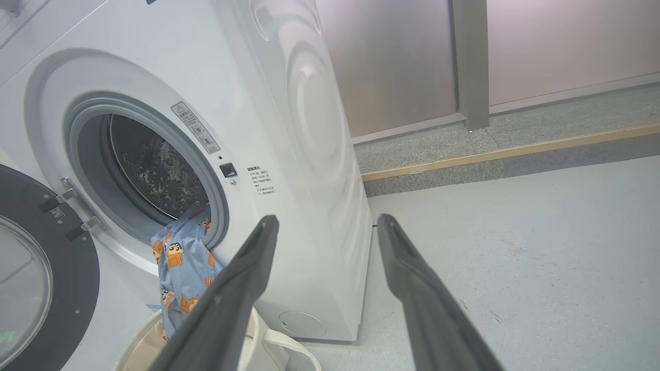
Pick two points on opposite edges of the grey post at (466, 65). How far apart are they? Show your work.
Real size ≈ 13.3 cm
Endpoints: (453, 66), (488, 64)
Apparent size = √((488 - 453)² + (66 - 64)²) = 35 px
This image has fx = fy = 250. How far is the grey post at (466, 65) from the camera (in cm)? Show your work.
Depth = focal length · real size / apparent size = 250 · 13.3 / 35 = 95.0 cm
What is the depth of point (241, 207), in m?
0.433
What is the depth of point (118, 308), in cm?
62.8
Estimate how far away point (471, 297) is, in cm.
58.8
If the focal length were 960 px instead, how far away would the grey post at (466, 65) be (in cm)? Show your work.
Depth = focal length · real size / apparent size = 960 · 13.3 / 35 = 364.8 cm
